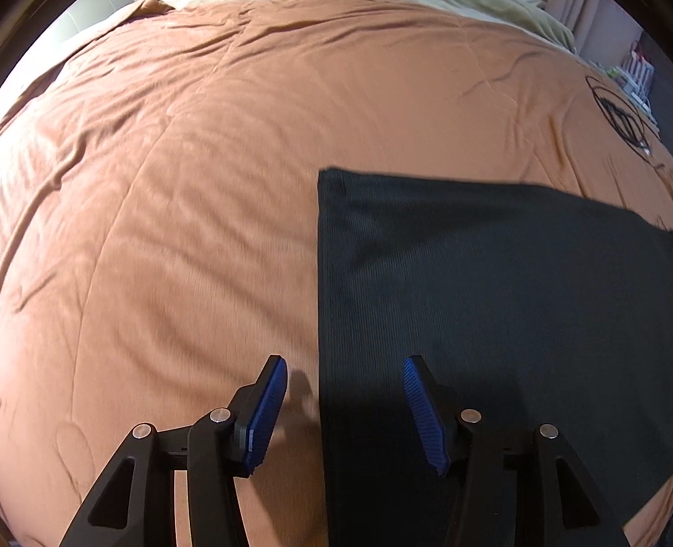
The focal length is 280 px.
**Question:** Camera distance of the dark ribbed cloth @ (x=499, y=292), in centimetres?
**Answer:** That's 13.6 centimetres.

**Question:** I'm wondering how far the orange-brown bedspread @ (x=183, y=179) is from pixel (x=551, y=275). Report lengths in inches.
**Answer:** Roughly 10.6 inches.

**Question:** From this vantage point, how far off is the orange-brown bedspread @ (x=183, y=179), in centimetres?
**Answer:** That's 18.2 centimetres.

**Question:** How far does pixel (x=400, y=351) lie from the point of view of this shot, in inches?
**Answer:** The depth is 5.0 inches.

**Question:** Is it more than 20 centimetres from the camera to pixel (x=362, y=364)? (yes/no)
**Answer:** no

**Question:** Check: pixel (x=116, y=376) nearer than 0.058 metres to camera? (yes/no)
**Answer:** no

